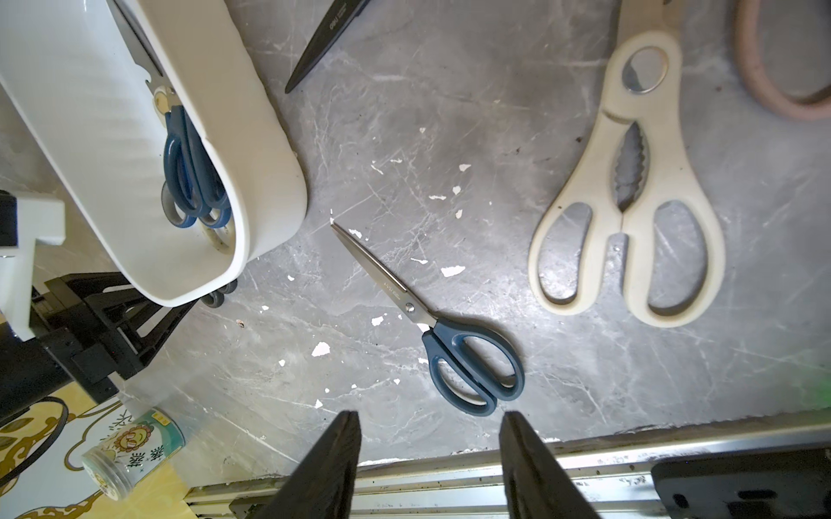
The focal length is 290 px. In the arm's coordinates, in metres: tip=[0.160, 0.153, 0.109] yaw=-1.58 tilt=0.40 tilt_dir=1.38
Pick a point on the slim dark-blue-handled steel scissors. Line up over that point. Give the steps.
Slim dark-blue-handled steel scissors: at (442, 339)
Spot straight below the gripper: (487, 283)
Error right in the image: about -0.026 m
Error up in the image: about -0.042 m
Image right, in the arm's axes = (cos(yaw), sin(yaw)) = (cos(-1.58), sin(-1.58)) = (-0.009, -1.000)
Image up, in the arm's axes = (-sin(yaw), cos(yaw)) = (1.000, -0.009)
Move = error right * image right + error up * image up = -0.026 * (-0.009, -1.000) + (-0.042) * (1.000, -0.009) = (-0.042, 0.026) m
Goal = tip + move = (0.160, 0.153) + (-0.042, 0.026) = (0.118, 0.179) m
Distance to move = sqrt((-0.042)^2 + 0.026^2) = 0.049 m
Lined up before the move (within 0.02 m)? 0.049 >= 0.02, so no
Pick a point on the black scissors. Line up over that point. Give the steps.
Black scissors: at (344, 17)
Spot straight below the gripper: (487, 283)
Error right in the image: about -0.089 m
Error up in the image: about 0.137 m
Image right, in the arm's axes = (cos(yaw), sin(yaw)) = (cos(-1.58), sin(-1.58)) = (-0.009, -1.000)
Image up, in the arm's axes = (-sin(yaw), cos(yaw)) = (1.000, -0.009)
Move = error right * image right + error up * image up = -0.089 * (-0.009, -1.000) + 0.137 * (1.000, -0.009) = (0.138, 0.088) m
Goal = tip + move = (0.160, 0.153) + (0.138, 0.088) = (0.298, 0.241) m
Distance to move = sqrt(0.138^2 + 0.088^2) = 0.164 m
Lined up before the move (within 0.02 m)? 0.164 >= 0.02, so no
